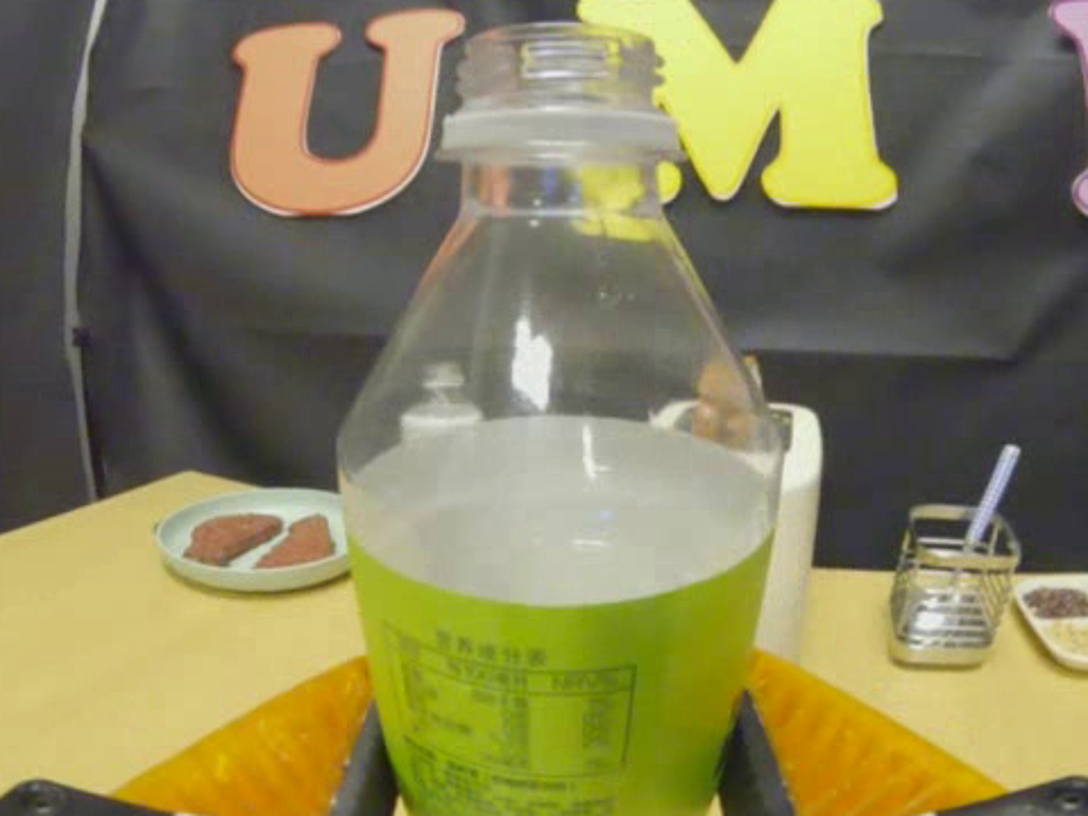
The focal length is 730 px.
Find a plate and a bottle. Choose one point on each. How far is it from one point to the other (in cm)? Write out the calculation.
Plate: at (289, 502), depth ≈ 66.3 cm
Bottle: at (561, 520), depth ≈ 9.1 cm
Difference in the image plane ≈ 30.0 cm
Depth difference = 66.3 - 9.1 = 57.2 cm
Distance = √(difference in the image plane² + depth difference²) = √(30.0² + 57.2²) = 64.6 cm
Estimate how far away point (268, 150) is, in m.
0.786
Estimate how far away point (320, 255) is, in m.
0.774
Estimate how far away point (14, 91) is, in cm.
71.6
